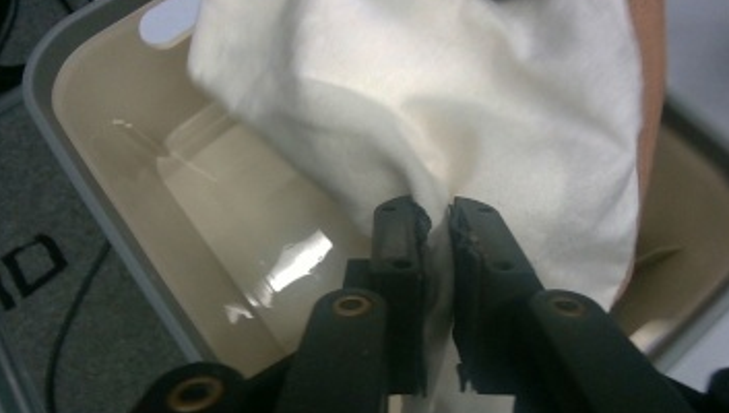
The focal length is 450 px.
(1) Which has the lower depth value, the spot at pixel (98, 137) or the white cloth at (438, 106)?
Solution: The white cloth at (438, 106) is nearer the lens.
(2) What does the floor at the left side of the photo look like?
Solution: The floor is a dark grey, carpet-like surface with black markings and a cable on it.
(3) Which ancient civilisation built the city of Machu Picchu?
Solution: Machu Picchu was built by the Inca civilisation.
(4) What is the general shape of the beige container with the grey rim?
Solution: Rectangular with rounded corners
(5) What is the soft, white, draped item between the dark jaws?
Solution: A piece of white fabric
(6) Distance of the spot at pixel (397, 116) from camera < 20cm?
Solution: yes
